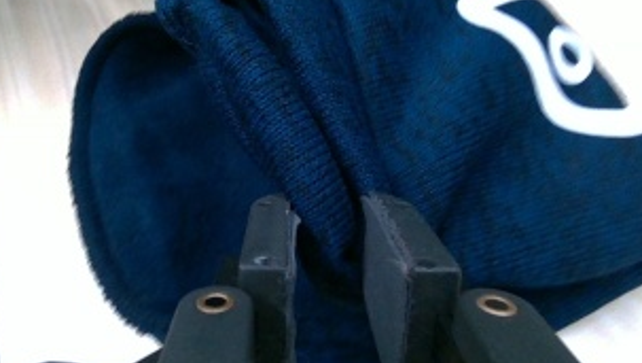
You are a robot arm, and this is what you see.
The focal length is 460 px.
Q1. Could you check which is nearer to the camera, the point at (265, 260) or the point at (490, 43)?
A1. The point at (265, 260)

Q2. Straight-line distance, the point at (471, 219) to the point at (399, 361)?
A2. 6.2 cm

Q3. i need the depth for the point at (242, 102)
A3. 11.3 cm

